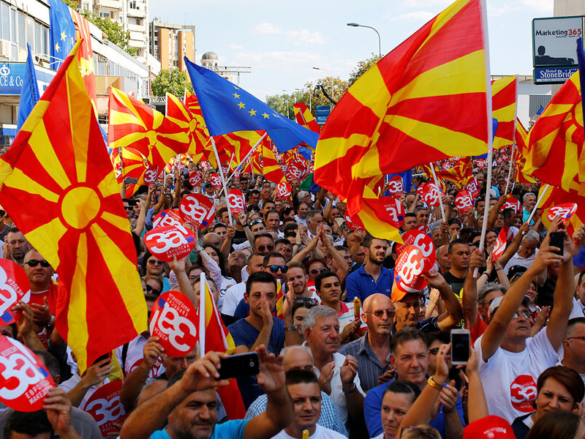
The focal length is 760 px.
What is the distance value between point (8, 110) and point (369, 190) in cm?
2911

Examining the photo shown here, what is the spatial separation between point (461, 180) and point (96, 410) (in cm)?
1321

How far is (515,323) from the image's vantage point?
488 cm

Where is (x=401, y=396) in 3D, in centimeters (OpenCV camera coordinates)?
(62, 100, 430)

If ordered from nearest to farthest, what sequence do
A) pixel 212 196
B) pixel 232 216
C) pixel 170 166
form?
pixel 232 216 < pixel 212 196 < pixel 170 166

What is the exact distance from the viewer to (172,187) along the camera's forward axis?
24.3 meters

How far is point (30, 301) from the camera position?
6.37m

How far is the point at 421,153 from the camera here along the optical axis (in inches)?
254

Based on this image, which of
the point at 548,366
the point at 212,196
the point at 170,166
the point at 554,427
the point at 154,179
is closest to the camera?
the point at 554,427

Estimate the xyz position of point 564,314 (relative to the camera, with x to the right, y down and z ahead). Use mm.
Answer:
(1776, 622, 4938)

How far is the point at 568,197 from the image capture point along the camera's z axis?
7583 mm

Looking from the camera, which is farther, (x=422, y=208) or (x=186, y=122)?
(x=186, y=122)

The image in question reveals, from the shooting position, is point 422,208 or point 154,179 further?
point 154,179

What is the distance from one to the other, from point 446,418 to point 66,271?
2.60m

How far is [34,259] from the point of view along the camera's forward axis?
6456mm

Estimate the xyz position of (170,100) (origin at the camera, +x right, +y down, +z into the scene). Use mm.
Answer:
(-2766, -2700, 17341)

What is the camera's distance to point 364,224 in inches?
261

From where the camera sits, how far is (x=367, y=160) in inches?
272

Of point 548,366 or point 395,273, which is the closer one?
point 548,366

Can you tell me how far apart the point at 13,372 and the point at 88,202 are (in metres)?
1.77

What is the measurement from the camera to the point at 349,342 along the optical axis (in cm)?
618

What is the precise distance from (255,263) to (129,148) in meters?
9.68

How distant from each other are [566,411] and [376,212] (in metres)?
3.26
